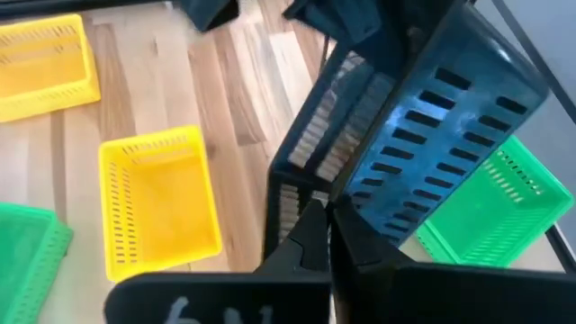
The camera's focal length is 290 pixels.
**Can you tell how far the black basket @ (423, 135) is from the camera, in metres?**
roughly 0.100 metres

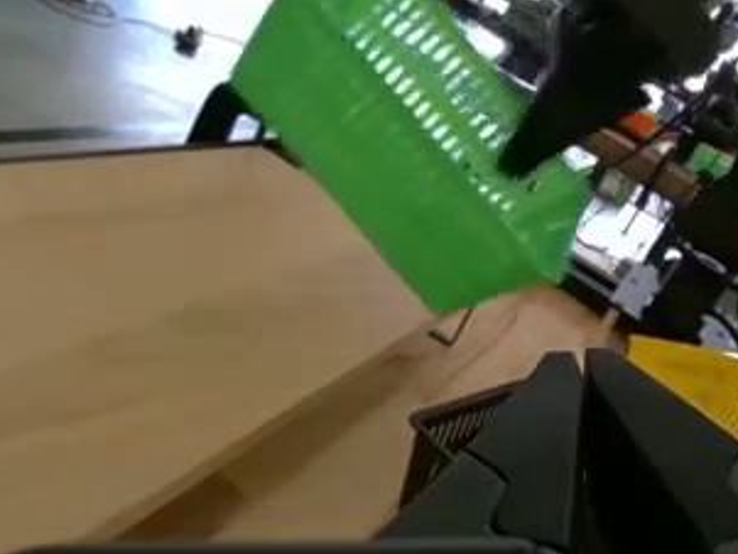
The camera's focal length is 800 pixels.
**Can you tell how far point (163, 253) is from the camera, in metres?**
roughly 0.412 metres

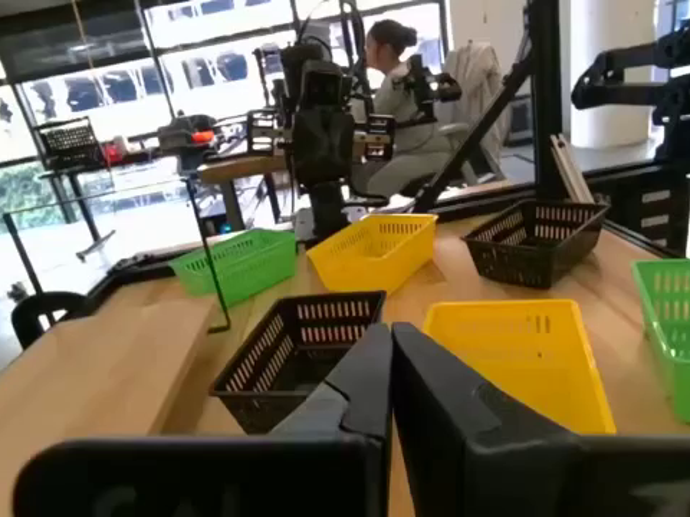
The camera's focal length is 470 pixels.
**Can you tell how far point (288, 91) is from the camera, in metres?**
roughly 0.615 metres

